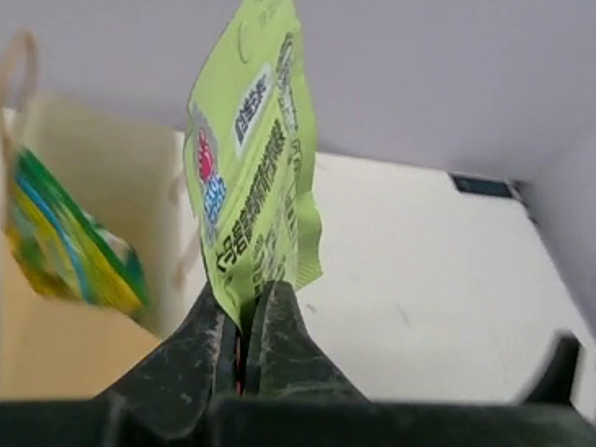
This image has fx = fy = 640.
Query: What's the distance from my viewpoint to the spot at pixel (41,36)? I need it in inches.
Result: 22.9 inches
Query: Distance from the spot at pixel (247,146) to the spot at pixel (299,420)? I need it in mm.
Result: 92 millimetres
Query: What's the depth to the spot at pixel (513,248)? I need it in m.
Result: 0.840 metres
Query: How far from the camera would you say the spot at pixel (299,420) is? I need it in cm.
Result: 3.4 centimetres
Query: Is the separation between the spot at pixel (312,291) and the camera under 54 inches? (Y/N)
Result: Y
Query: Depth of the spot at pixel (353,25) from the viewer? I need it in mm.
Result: 655 millimetres
